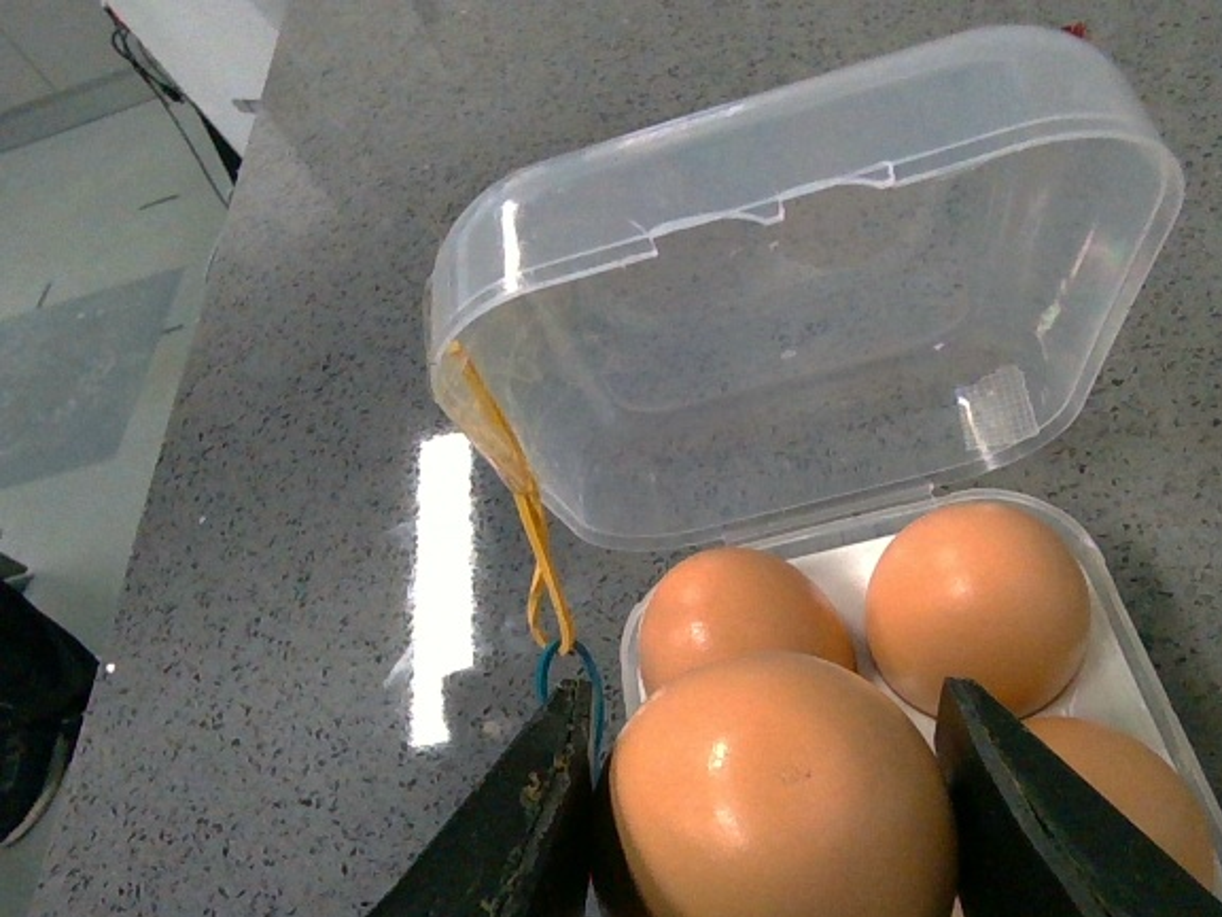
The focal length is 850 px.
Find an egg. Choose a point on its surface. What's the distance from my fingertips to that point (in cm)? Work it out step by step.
Where the fingertips would meet: at (746, 710), depth ≈ 10.0 cm
Egg: at (775, 839), depth ≈ 8.0 cm
Forward = object depth - fingertip depth = 8.0 - 10.0 = -2.0 cm
Right of the fingertips ≈ 0.1 cm
Down from the fingertips ≈ 0.8 cm
Total distance = √(forward² + right² + down²) = √((-2.0)² + 0.1² + 0.8²) = 2.2 cm
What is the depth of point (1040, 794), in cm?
7.7
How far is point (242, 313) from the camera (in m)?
0.357
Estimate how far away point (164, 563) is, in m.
0.285
